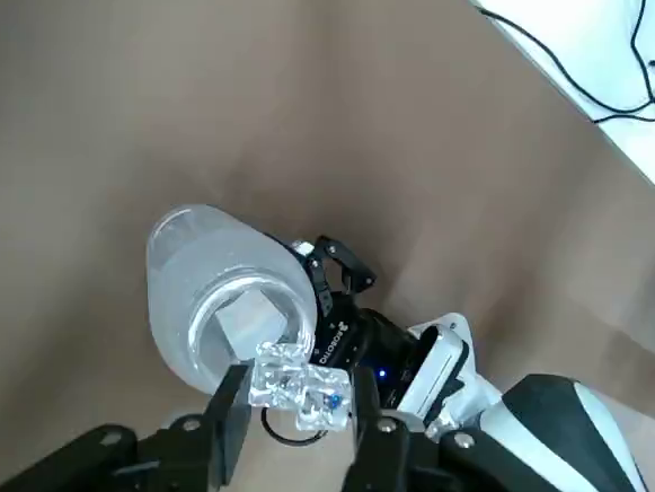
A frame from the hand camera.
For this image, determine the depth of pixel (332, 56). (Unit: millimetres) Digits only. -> 439
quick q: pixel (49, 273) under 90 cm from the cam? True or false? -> True.
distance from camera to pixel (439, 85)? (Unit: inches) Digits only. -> 19.4
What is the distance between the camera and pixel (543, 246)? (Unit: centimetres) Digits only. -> 59.8
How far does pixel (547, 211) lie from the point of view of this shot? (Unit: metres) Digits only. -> 0.591
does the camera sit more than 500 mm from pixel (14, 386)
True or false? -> False.
